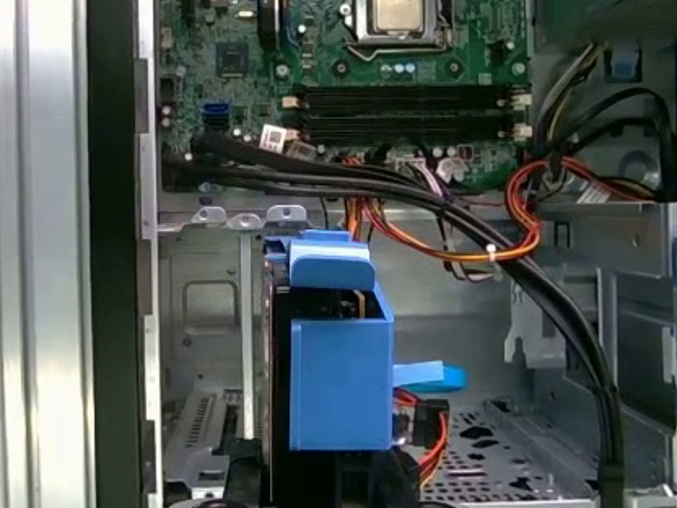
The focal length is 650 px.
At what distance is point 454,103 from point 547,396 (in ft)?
0.653

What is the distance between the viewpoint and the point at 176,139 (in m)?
0.408

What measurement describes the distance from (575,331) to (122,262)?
0.223 metres

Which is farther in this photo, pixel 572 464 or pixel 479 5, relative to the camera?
pixel 479 5

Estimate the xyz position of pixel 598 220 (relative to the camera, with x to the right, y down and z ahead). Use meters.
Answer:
(0.139, -0.018, 0.359)

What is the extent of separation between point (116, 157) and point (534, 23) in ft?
1.033

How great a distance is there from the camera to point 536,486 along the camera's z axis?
335 millimetres

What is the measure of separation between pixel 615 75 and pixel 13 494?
1.653ft

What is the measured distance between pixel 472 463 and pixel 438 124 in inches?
8.14

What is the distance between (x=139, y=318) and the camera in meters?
0.263

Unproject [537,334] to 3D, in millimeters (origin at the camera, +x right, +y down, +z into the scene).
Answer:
(119, 48, 402)

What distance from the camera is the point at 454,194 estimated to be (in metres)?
0.432

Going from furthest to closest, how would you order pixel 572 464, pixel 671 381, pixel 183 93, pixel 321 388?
pixel 183 93 > pixel 572 464 > pixel 671 381 > pixel 321 388

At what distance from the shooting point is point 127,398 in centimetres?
26.1

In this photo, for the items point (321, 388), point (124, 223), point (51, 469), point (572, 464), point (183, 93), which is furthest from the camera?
point (51, 469)

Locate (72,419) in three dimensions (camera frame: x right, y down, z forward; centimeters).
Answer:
(-18.3, 11.4, 43.3)

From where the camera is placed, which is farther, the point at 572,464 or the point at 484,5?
the point at 484,5

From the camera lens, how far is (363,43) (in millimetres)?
417

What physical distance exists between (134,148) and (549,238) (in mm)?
271

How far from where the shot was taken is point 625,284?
1.097ft

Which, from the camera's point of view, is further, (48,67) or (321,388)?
(48,67)

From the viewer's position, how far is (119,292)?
25.8 cm

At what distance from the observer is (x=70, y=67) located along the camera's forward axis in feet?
1.365
